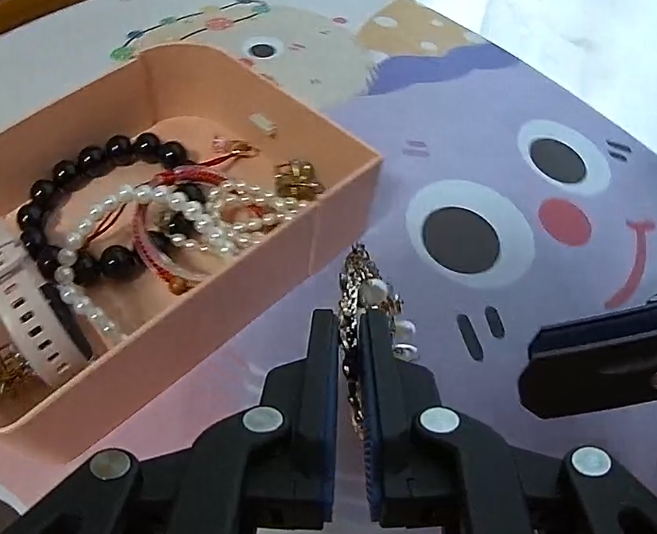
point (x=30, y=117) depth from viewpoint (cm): 19
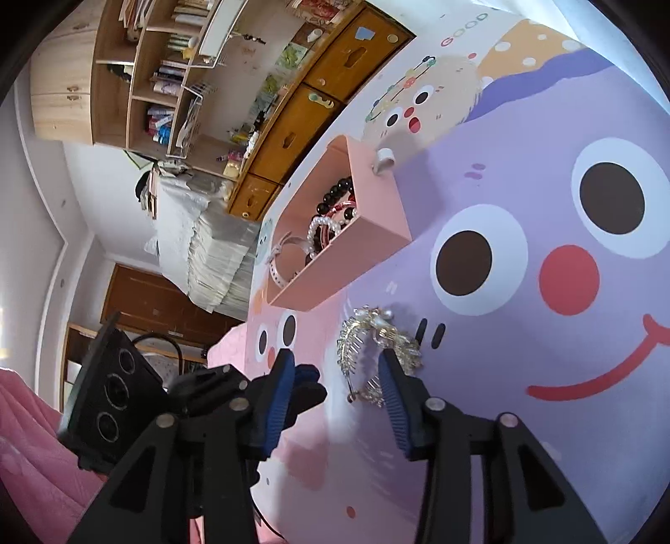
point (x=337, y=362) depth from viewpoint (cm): 22
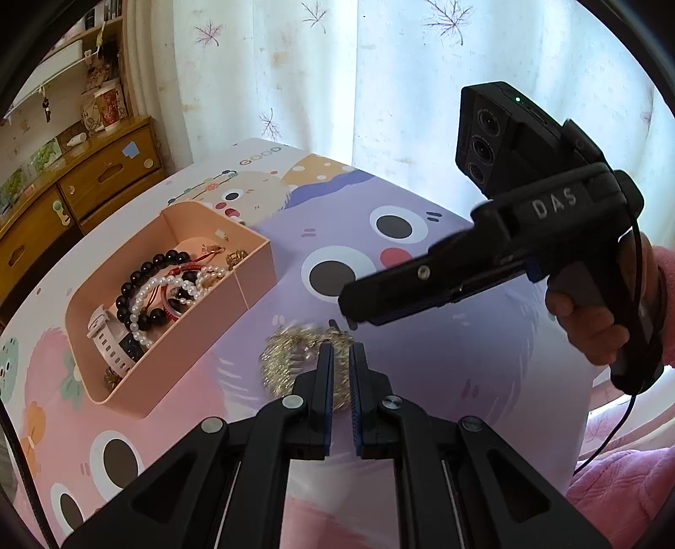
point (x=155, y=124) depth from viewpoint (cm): 52
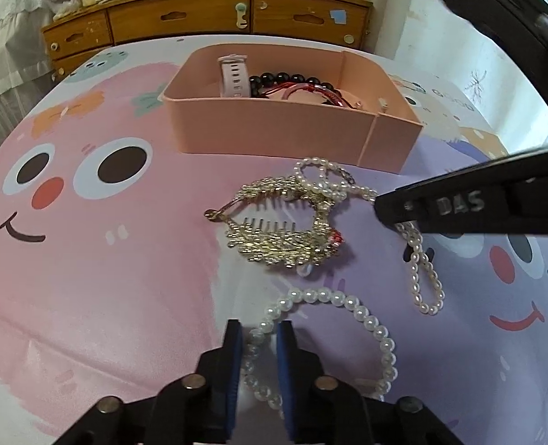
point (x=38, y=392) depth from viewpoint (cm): 9
